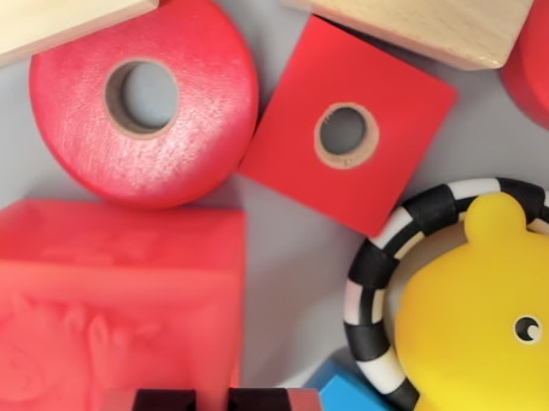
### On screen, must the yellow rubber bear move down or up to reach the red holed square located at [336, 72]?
up

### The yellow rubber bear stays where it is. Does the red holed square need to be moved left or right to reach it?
right

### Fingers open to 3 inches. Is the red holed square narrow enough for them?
Yes

